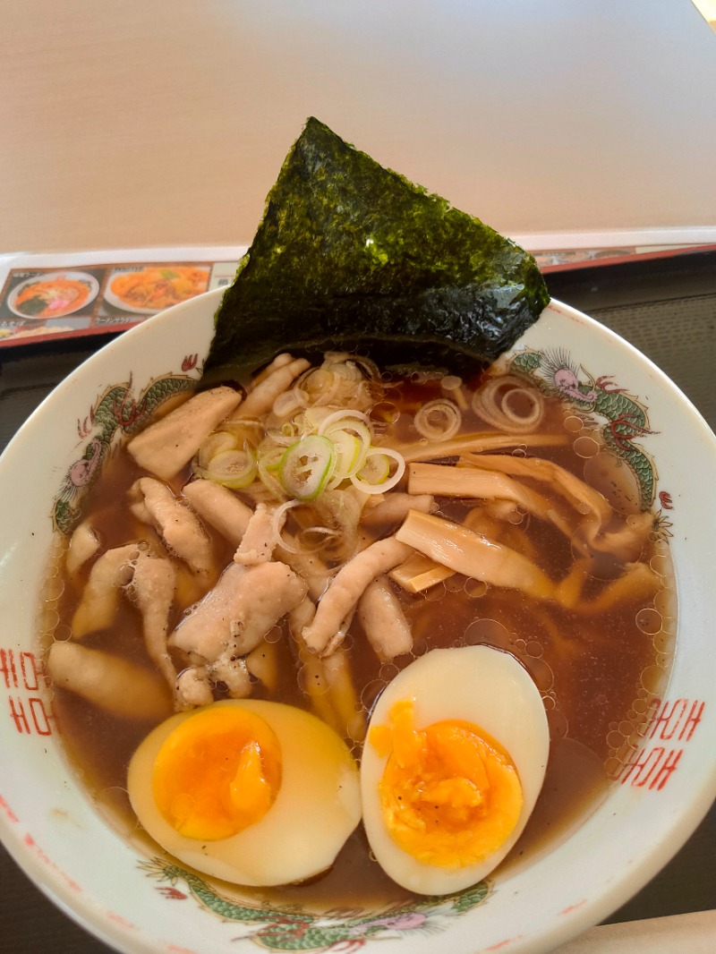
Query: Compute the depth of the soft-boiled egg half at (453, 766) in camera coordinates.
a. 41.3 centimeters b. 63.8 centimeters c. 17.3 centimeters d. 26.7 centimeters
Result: c
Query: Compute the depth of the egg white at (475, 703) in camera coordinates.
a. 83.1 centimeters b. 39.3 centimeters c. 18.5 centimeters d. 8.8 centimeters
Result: c
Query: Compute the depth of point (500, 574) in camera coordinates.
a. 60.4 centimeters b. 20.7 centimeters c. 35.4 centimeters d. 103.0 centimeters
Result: b
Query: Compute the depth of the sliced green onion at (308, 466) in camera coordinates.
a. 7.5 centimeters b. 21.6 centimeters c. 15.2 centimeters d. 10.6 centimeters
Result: b
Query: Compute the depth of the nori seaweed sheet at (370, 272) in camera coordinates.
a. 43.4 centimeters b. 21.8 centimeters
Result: b
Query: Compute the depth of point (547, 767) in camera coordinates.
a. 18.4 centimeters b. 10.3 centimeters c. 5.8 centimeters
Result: a
